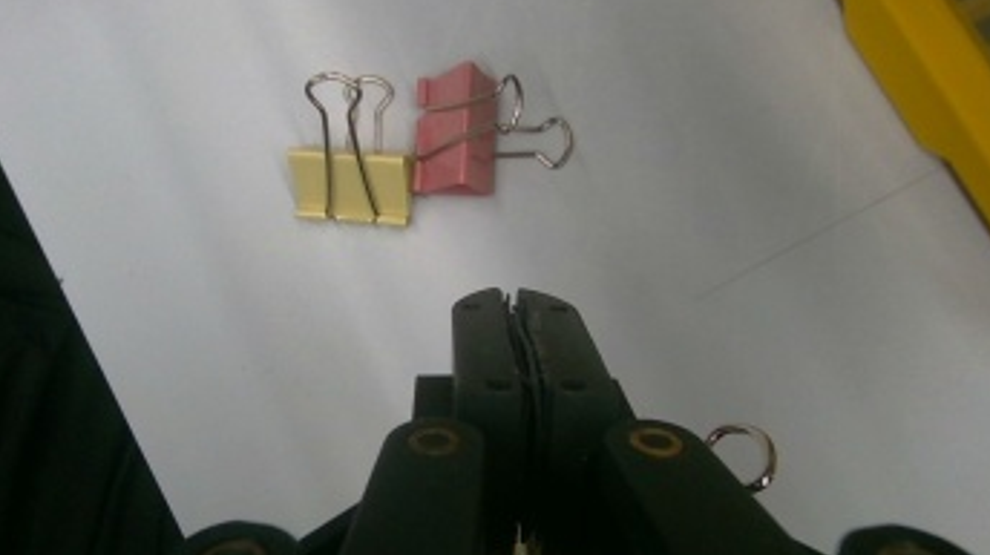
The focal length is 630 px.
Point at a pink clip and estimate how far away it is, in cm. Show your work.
Pixel: (459, 96)
Edge pixels: (454, 190), (461, 64)
Size in the image = √((461 - 454)² + (190 - 64)²) = 126 px
True size ≈ 4.3 cm
Depth = focal length · true size / size in the image = 630 · 4.3 / 126 = 21.5 cm
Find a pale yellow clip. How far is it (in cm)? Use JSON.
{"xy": [352, 185], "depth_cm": 21.9}
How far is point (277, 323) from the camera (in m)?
0.237
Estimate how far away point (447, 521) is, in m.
0.061
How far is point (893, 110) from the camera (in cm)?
21.2
